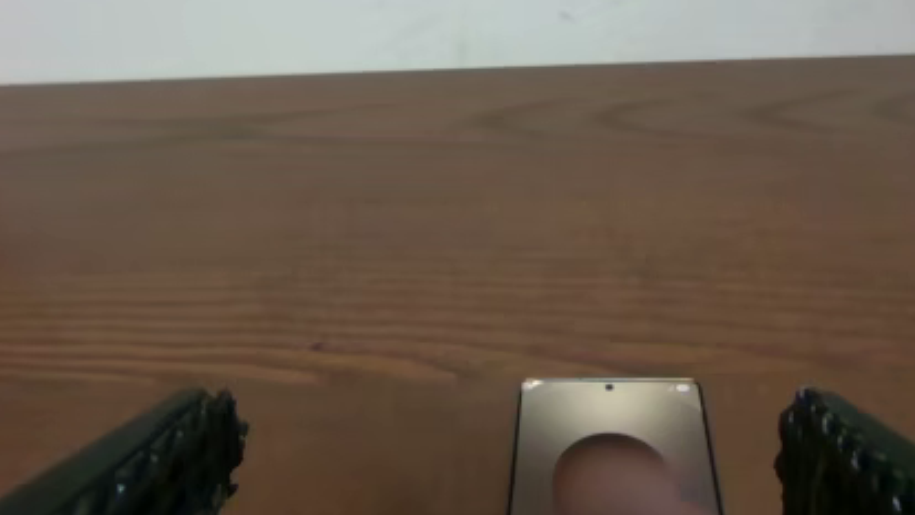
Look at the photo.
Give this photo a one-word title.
Phone

Up or down, and how much, to bring the fingers in line with the phone at x=608, y=474 in the wrist camera picture?
down 5.7 inches

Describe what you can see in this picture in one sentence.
A phone with a blurry pinkish round shape over its screen lies on a brown wood-grain surface, between two dark, rough-tipped gripper fingers.

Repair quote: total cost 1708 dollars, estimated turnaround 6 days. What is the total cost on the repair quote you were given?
The total cost is 1708 dollars.

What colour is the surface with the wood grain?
Brown

